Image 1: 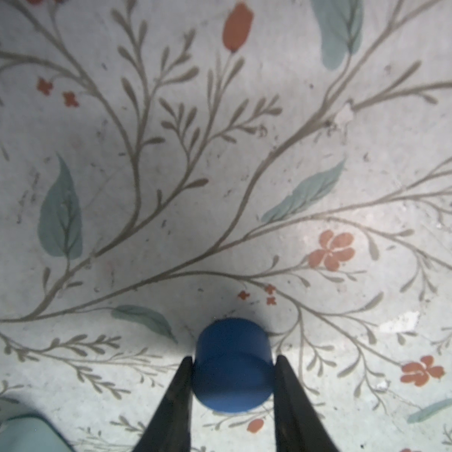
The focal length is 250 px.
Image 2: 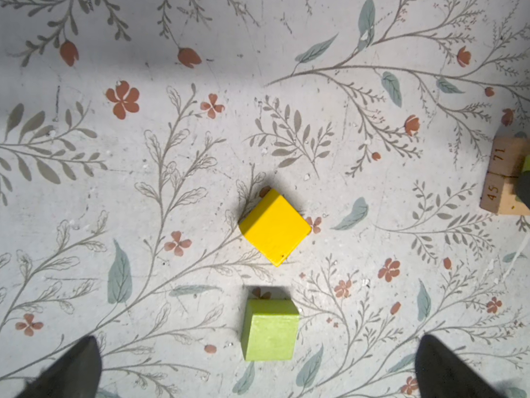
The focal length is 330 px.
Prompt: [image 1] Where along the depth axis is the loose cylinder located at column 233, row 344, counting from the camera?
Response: It's 8.8 centimetres away.

